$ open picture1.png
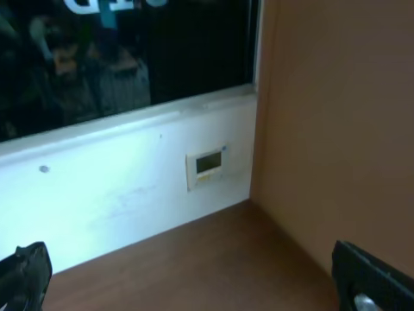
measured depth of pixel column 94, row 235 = 29 inches
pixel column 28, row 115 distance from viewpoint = 22 inches
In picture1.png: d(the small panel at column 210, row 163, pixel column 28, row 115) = 18 inches
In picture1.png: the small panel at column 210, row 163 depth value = 32 inches
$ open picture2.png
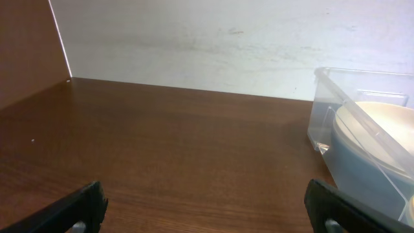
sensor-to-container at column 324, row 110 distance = 15 inches
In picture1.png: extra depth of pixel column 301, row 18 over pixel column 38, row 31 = 4 inches
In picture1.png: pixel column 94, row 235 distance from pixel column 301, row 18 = 29 inches
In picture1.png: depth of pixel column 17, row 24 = 19 inches
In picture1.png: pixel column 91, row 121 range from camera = 25 inches
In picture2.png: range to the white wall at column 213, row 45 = 23 inches
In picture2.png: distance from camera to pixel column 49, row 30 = 24 inches
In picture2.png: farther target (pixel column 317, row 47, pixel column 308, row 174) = pixel column 317, row 47
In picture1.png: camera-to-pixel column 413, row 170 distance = 19 inches
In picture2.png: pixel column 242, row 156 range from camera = 15 inches
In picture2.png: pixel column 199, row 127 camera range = 18 inches
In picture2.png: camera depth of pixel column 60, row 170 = 13 inches
